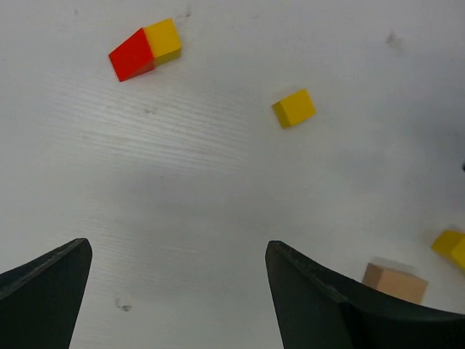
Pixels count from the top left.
Q1. lateral offset of the small yellow block located at (294, 109) from the gripper fingers? Answer in centimetres.
A1. Right by 9.4 cm.

Q2. need to line the fingers up with the yellow cube located at (449, 245), which way, left or right?
A2. Right.

Q3. From the fingertips, how far forward (along the gripper axis) is the yellow cube located at (449, 245)? Answer in centimetres.
A3. 9.7 cm.

